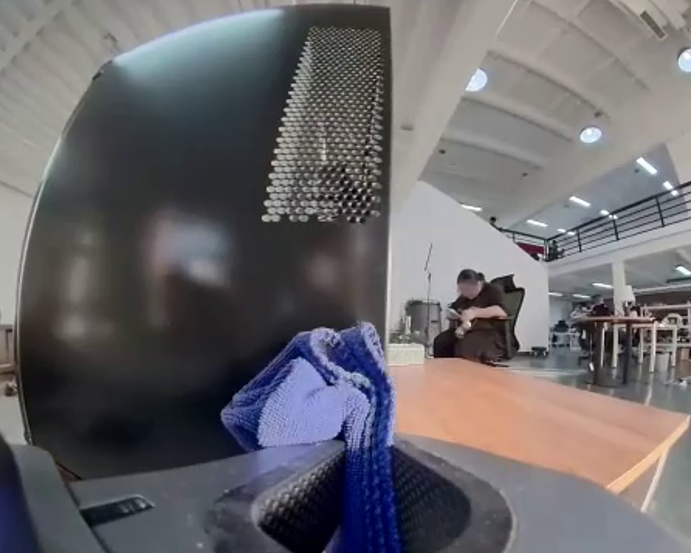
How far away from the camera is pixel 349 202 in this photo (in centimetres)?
13.4

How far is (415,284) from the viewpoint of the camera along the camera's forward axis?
12.204 ft

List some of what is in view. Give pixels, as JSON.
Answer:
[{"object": "blue cloth", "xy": [315, 401]}]

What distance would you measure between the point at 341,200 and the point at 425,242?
4006 mm

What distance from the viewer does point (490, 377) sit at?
0.68 meters

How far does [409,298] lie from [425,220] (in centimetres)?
139.8

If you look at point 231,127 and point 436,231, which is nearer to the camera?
point 231,127

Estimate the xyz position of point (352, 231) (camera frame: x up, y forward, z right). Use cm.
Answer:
(2.5, 13.1, 0.4)

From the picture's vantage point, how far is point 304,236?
131mm

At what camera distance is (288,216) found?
5.23 inches

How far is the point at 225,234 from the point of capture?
0.13m

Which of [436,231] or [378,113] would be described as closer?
[378,113]

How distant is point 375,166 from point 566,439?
0.43 m

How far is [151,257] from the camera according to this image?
0.419ft

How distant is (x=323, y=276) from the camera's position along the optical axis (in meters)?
0.13

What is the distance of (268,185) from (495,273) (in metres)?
4.80

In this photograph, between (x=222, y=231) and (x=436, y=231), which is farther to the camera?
(x=436, y=231)

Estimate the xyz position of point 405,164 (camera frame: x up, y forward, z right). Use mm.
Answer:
(1328, 2638, 674)
